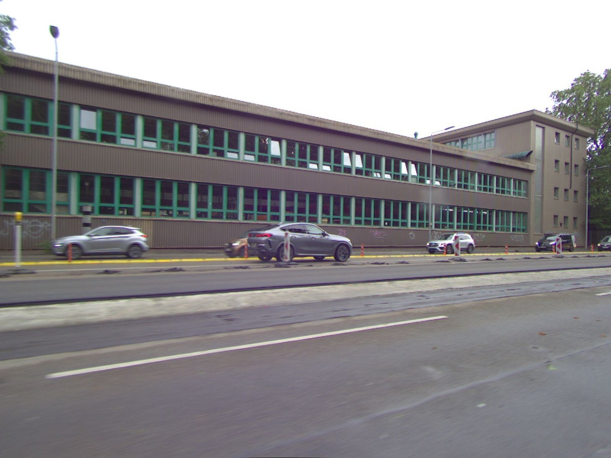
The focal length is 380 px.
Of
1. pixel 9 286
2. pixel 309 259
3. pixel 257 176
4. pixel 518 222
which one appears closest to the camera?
pixel 9 286

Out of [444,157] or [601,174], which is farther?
[601,174]

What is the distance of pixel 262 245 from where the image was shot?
1500 centimetres

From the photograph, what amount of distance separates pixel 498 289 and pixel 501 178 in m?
48.3

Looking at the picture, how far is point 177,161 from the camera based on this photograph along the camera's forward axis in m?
25.1

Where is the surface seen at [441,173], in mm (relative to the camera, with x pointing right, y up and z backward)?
(14252, 5589, -40555)

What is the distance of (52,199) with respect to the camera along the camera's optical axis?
18.7m

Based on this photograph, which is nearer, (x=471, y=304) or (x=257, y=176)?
(x=471, y=304)

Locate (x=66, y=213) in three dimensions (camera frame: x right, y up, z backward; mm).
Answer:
(-14146, 878, -21528)

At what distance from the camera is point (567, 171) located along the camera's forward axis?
55.9 meters

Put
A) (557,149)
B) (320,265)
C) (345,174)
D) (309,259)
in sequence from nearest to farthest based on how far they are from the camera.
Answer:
(320,265)
(309,259)
(345,174)
(557,149)

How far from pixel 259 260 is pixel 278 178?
16.5 meters

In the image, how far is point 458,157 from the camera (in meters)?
42.0

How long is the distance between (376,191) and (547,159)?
31703 mm

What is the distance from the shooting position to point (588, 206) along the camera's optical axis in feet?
204

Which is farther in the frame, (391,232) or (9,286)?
(391,232)

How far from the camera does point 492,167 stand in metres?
45.6

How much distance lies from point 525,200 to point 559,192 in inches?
349

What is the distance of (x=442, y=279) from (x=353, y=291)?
369 cm

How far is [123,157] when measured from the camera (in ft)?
76.2

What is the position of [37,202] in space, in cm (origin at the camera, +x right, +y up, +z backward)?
(-1540, 148, -2086)

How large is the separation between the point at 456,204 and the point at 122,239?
116ft

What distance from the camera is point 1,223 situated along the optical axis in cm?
1977
